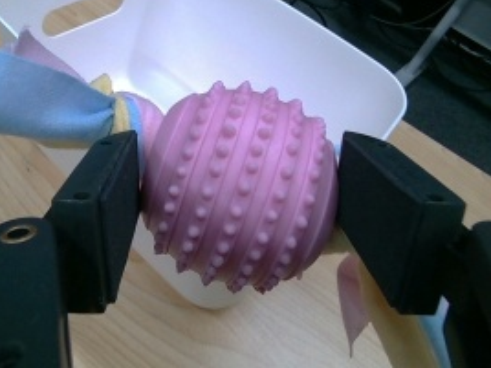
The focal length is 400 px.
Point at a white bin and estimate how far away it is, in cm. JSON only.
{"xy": [196, 30], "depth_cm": 38.2}
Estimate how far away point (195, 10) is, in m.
0.37
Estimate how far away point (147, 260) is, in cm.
29.8
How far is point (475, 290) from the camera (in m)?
0.06
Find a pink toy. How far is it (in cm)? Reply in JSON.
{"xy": [240, 176], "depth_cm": 9.0}
